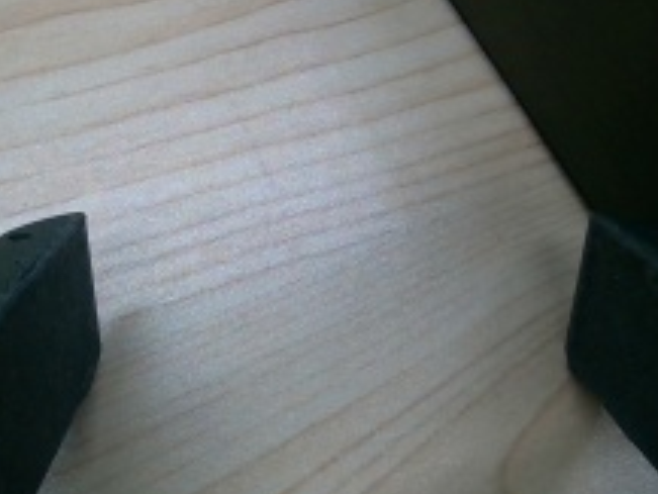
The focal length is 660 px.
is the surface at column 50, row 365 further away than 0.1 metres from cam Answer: Nope
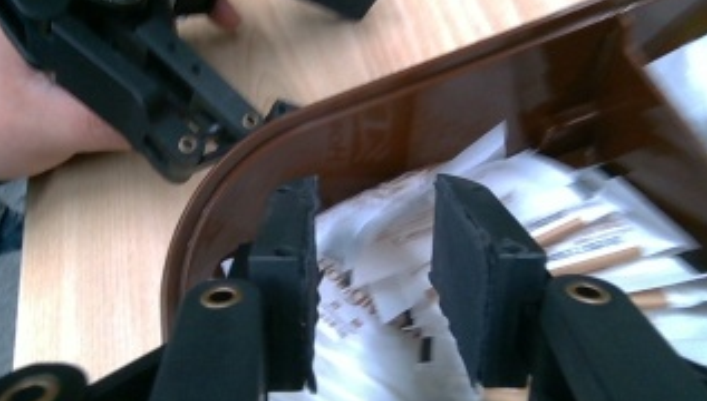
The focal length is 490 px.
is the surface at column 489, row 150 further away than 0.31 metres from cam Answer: Nope
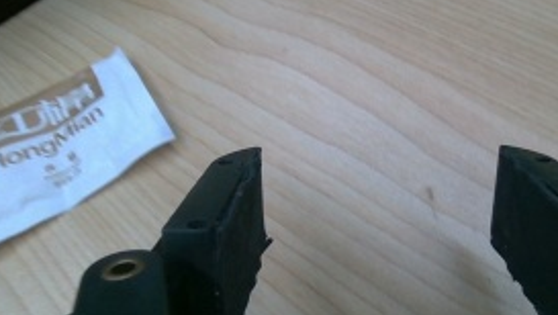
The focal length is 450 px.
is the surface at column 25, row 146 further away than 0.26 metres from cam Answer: Nope
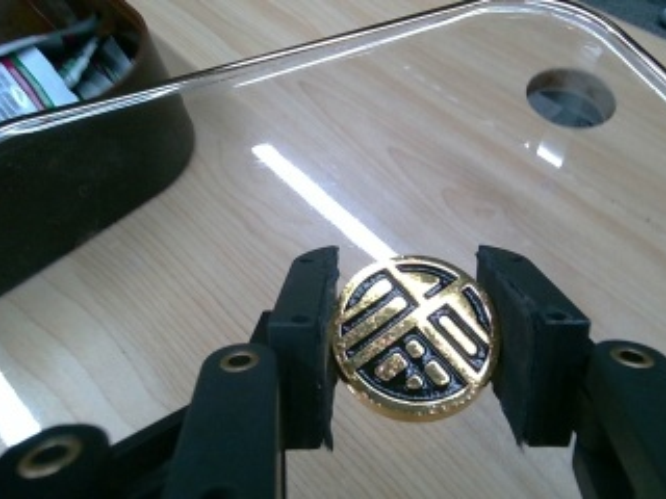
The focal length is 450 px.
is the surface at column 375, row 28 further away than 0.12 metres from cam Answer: Yep
